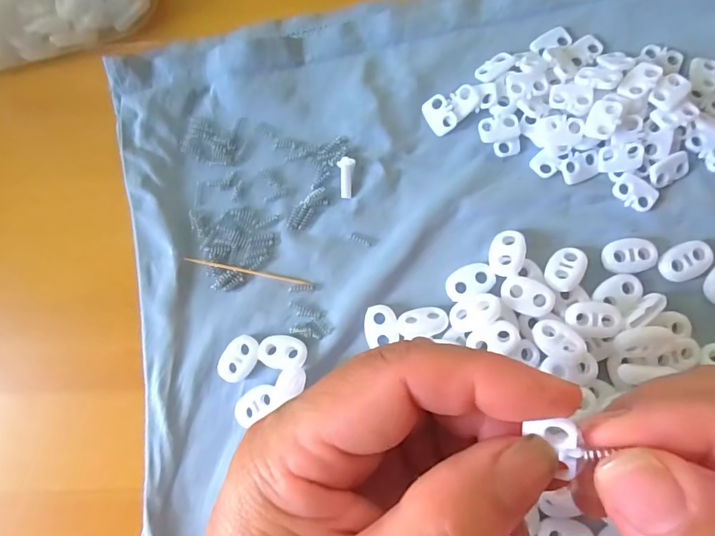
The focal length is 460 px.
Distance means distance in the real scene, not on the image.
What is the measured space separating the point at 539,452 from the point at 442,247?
11.8 centimetres

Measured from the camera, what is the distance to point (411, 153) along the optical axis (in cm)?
22.2

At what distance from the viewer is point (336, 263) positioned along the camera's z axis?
21.7 centimetres

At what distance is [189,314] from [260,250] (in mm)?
46

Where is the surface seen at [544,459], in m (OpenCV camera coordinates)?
(0.044, 0.045, 0.107)

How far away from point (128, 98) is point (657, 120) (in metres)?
0.253

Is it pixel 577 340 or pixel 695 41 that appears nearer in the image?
pixel 577 340

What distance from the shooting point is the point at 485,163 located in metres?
0.216

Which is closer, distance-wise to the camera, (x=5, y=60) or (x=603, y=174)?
(x=603, y=174)

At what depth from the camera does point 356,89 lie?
8.93 inches

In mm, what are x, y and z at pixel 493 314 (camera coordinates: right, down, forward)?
(57, 20, 193)

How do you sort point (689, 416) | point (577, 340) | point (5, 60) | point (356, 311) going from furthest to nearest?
point (5, 60) → point (356, 311) → point (577, 340) → point (689, 416)

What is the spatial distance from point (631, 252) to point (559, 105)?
0.073 meters

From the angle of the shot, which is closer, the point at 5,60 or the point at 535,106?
the point at 535,106

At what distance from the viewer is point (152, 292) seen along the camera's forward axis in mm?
223

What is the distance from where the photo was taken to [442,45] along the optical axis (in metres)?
0.226

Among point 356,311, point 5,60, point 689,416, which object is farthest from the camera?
point 5,60

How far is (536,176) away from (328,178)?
97 millimetres

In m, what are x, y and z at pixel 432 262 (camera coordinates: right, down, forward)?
(0.035, -0.003, 0.212)

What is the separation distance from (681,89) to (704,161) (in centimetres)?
3.4

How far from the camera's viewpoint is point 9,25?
8.90 inches

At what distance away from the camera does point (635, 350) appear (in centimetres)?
18.9

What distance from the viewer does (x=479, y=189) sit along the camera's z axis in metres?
0.214
